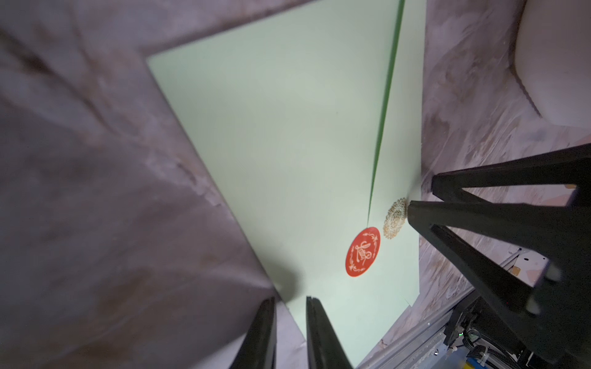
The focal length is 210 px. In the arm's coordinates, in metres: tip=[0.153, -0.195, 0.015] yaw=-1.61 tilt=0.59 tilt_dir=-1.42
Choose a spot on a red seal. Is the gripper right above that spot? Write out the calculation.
Red seal: at (364, 249)
Spot straight below the gripper: (285, 298)
Gap right in the picture ~ 0.054 m
Gap up in the picture ~ 0.006 m
Picture right, in the arm's axes = (cos(yaw), sin(yaw)) = (cos(-1.61), sin(-1.61)) = (-0.039, -0.999)
Picture up, in the arm's axes = (-sin(yaw), cos(yaw)) = (0.999, -0.039)
Move = gap right * picture right + gap up * picture up = 0.054 * (-0.039, -0.999) + 0.006 * (0.999, -0.039) = (0.004, -0.054) m
New position = tip + move = (0.153, -0.195) + (0.004, -0.054) = (0.157, -0.249) m
Length of the move = sqrt(0.004**2 + (-0.054)**2) = 0.054 m
Lined up (within 0.02 m)? 0.054 >= 0.02, so no
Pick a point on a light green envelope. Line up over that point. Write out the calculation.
Light green envelope: at (274, 90)
Spot straight below the gripper: (285, 298)
Gap right in the picture ~ -0.003 m
Gap up in the picture ~ 0.086 m
Picture right, in the arm's axes = (cos(yaw), sin(yaw)) = (cos(-1.61), sin(-1.61)) = (-0.039, -0.999)
Picture up, in the arm's axes = (-sin(yaw), cos(yaw)) = (0.999, -0.039)
Move = gap right * picture right + gap up * picture up = -0.003 * (-0.039, -0.999) + 0.086 * (0.999, -0.039) = (0.086, 0.000) m
New position = tip + move = (0.153, -0.195) + (0.086, 0.000) = (0.239, -0.195) m
Length of the move = sqrt(0.086**2 + 0.000**2) = 0.086 m
Lined up to begin with (within 0.02 m)? 0.086 >= 0.02, so no
